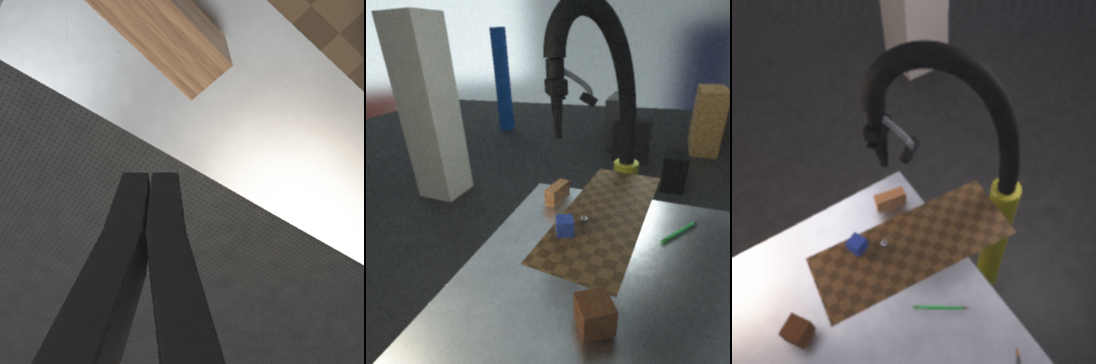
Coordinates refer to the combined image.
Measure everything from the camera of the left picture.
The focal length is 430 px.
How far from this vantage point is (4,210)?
1.252m

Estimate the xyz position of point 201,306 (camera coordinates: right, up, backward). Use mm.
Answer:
(4, -22, -78)

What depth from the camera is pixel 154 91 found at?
1.010 ft

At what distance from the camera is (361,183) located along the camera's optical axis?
0.362 m

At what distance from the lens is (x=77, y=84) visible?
304 millimetres

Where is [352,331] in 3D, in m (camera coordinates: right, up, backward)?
(0.626, -0.544, -1.626)

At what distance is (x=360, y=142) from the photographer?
33.7cm

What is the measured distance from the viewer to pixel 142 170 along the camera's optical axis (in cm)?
116.4

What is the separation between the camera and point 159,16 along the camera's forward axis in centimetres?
22.6

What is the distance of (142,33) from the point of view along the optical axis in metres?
0.232

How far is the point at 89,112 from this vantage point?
105.1 cm
